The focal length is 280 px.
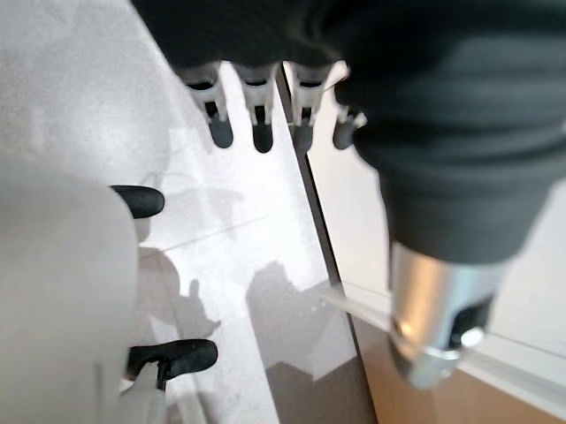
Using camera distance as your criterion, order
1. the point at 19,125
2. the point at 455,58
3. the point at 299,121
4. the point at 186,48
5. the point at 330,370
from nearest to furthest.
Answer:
the point at 455,58 < the point at 186,48 < the point at 299,121 < the point at 19,125 < the point at 330,370

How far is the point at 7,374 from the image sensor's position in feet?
0.53

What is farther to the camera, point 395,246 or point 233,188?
point 233,188

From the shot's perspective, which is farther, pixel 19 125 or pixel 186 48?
pixel 19 125

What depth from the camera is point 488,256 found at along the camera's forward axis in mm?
72

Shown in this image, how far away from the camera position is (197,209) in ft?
2.09

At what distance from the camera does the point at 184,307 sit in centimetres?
62.7

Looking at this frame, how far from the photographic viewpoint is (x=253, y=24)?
0.06 meters

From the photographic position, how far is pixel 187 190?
63.0 cm

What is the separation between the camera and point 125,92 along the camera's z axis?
588mm

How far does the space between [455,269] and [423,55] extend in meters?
0.06

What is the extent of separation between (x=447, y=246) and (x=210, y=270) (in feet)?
2.06

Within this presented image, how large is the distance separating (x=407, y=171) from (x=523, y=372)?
0.44 metres

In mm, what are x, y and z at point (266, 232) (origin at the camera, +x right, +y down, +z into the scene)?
(-57, 12, 708)

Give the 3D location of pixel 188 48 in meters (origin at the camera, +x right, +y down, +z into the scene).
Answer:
(-0.027, -0.048, 0.074)

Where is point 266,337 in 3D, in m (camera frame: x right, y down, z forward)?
(-0.057, 0.282, 0.711)

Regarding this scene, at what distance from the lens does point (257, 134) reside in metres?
0.19

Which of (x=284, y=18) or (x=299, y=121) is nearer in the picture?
(x=284, y=18)

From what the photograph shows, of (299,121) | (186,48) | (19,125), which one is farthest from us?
(19,125)

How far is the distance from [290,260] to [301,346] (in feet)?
0.79

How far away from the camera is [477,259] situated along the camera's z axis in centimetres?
7.3

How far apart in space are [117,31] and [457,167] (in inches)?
30.24

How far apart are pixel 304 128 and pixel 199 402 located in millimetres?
679
